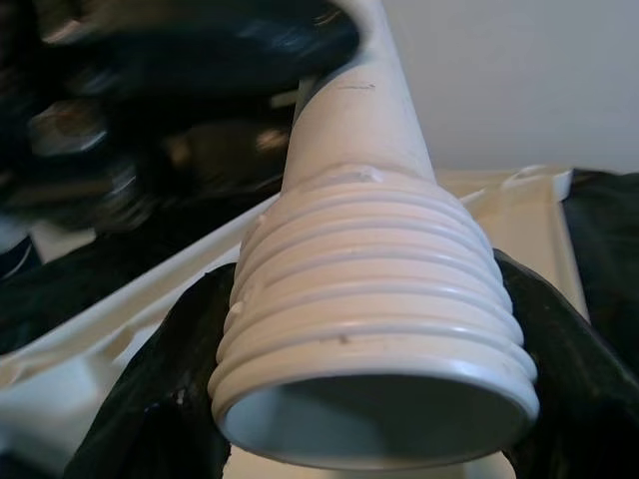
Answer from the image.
[request] Quick sanity check: the spot at (340, 156) more than 3 cm out from the camera?
a. Yes b. No
[reply] a
[request] How much is the distance from the spot at (332, 129) to the spot at (16, 285)?
a. 74.3 cm b. 51.9 cm c. 106.4 cm
[reply] b
[request] Tell me how far into the scene the spot at (16, 285) sits, measured from the camera.
a. 45.5 cm b. 75.1 cm
[reply] a
[request] How far does the spot at (340, 156) sit from the spot at (325, 177)?
[reply] 0.8 cm
[request] Do you think the spot at (302, 324) or the spot at (332, 129) is closer to the camera?
a. the spot at (302, 324) b. the spot at (332, 129)
[reply] a
[request] What distance is the spot at (325, 177) from the camera at?
a. 6.4 cm b. 10.5 cm
[reply] a
